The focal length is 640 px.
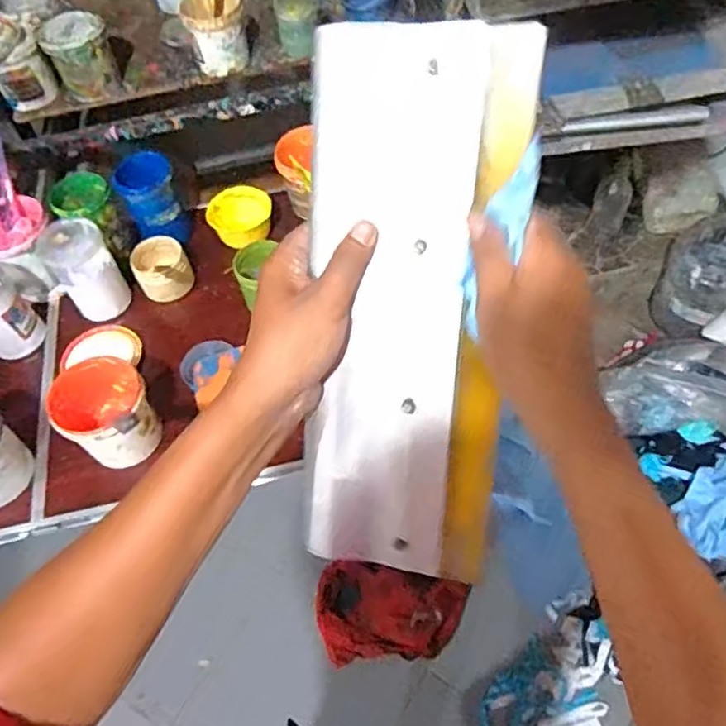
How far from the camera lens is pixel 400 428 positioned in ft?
1.314

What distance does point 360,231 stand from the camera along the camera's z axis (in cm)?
36.6

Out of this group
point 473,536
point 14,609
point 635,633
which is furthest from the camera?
point 473,536

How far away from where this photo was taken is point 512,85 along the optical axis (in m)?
0.334

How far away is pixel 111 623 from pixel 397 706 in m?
1.147

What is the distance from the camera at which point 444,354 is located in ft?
1.252

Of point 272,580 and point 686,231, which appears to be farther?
point 686,231

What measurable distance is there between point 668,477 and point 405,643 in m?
0.633

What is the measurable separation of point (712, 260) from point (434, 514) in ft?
5.345

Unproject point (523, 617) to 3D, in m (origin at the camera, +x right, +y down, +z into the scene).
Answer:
(0.345, 0.549, 1.374)

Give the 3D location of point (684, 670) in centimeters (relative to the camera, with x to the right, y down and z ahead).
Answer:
(14.6, 14.0, 29.0)

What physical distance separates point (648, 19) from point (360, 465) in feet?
3.785

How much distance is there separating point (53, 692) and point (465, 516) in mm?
251

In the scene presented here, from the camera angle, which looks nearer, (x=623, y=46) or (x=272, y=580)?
(x=623, y=46)

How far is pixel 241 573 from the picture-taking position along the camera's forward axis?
1.418 metres

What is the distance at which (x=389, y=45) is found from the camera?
0.340 meters

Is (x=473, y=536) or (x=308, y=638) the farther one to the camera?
(x=308, y=638)

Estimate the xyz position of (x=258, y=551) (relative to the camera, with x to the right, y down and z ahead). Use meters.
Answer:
(-0.234, 0.424, 1.427)

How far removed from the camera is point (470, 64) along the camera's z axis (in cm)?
33.6

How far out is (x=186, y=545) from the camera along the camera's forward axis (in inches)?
14.58

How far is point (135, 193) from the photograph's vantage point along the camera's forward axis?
1087mm

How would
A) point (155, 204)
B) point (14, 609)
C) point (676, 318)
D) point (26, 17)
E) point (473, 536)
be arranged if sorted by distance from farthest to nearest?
point (676, 318) > point (26, 17) > point (155, 204) > point (473, 536) > point (14, 609)

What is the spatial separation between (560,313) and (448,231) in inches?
3.05
